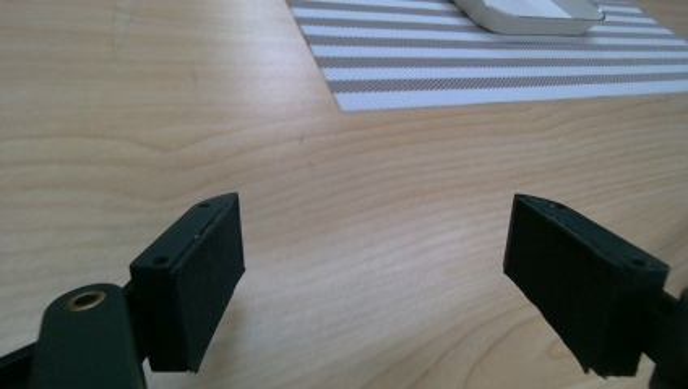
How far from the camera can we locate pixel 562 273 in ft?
0.245

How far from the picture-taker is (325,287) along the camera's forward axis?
0.128 metres

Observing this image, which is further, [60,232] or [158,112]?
[158,112]

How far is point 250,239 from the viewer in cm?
13.3

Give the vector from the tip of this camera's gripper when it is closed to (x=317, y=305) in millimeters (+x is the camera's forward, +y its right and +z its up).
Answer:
(11, -20, -33)

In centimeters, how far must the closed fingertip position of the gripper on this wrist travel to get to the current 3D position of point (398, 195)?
5.2

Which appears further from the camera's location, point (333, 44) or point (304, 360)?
point (333, 44)

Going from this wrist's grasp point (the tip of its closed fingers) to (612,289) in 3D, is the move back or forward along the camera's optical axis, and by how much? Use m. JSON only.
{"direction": "back", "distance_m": 0.050}

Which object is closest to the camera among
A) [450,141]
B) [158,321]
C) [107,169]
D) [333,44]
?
[158,321]

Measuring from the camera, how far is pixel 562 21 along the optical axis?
29.2cm

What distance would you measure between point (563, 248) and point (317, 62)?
6.75 inches

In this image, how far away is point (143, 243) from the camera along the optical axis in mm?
122

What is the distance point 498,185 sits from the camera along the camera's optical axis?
0.180 meters

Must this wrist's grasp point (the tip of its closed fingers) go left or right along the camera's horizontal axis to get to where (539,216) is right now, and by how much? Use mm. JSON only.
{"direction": "right", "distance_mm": 35}

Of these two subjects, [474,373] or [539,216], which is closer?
[539,216]

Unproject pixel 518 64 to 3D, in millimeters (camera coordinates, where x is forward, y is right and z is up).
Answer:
(267, 135, 100)

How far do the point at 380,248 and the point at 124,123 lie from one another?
121 mm

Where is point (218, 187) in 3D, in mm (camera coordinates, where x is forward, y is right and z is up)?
(143, -50, 3)

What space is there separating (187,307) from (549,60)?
0.324 m

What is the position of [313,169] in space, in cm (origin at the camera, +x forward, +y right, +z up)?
(16.0, -1.3, 1.1)

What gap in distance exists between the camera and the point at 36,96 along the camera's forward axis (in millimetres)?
147

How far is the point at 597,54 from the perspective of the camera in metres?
0.320

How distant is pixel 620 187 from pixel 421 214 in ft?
0.446

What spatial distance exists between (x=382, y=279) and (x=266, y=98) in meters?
0.108

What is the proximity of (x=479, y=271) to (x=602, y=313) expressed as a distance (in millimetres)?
84

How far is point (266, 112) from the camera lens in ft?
0.569

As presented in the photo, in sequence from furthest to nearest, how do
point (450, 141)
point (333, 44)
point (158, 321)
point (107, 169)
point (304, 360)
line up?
point (333, 44), point (450, 141), point (107, 169), point (304, 360), point (158, 321)
